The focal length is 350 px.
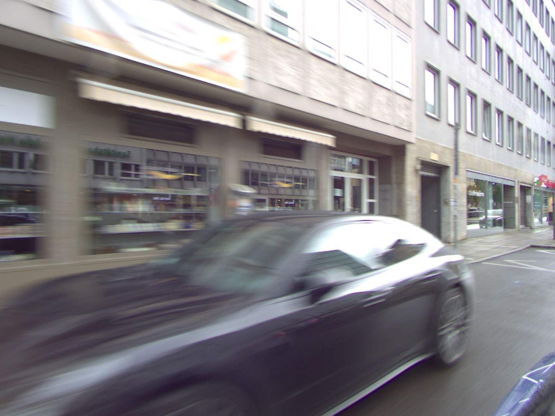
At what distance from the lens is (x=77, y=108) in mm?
5187

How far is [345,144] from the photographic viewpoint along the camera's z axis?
33.7ft

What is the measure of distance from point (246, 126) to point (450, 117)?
10.5m

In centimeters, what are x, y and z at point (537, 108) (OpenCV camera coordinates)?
(1754, -655, 2501)

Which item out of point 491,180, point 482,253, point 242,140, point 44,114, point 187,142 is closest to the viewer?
point 44,114

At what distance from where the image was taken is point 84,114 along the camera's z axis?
5275 millimetres

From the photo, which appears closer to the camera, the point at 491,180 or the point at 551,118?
the point at 491,180

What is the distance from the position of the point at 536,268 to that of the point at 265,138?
735cm

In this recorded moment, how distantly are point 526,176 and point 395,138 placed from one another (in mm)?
16313

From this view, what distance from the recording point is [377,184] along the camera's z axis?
12447 mm

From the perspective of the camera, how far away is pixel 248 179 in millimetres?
11476

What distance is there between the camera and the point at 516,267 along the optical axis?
29.8ft

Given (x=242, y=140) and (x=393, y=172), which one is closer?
(x=242, y=140)

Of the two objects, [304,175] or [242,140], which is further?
[304,175]

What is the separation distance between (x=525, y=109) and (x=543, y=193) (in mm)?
6930

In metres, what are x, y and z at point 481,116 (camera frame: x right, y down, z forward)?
(9.56, -4.17, 17.20)

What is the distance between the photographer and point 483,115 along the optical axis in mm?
17425

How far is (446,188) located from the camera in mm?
14691

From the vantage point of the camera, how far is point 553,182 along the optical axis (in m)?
24.2

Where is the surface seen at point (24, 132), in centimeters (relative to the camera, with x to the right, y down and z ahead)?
(-360, -104, 472)

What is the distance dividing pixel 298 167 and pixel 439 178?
8379 mm

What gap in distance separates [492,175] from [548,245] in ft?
16.3

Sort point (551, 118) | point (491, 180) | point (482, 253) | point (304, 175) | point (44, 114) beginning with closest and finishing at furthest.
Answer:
point (44, 114) → point (304, 175) → point (482, 253) → point (491, 180) → point (551, 118)
